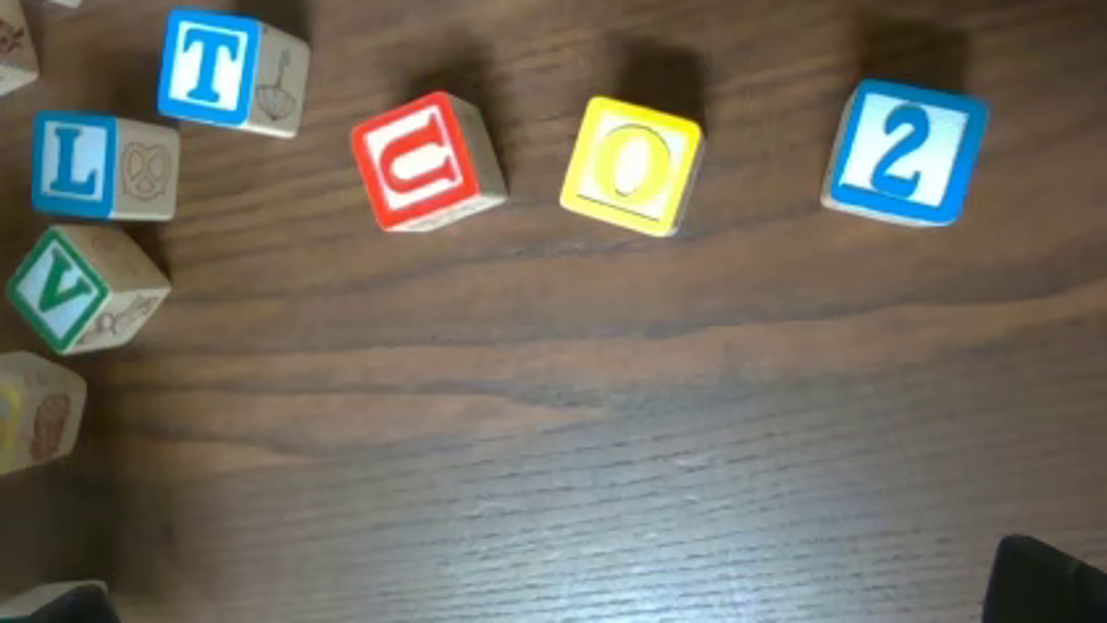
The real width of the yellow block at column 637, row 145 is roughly 1.2 inches.
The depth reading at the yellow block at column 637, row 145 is 8.5 inches.
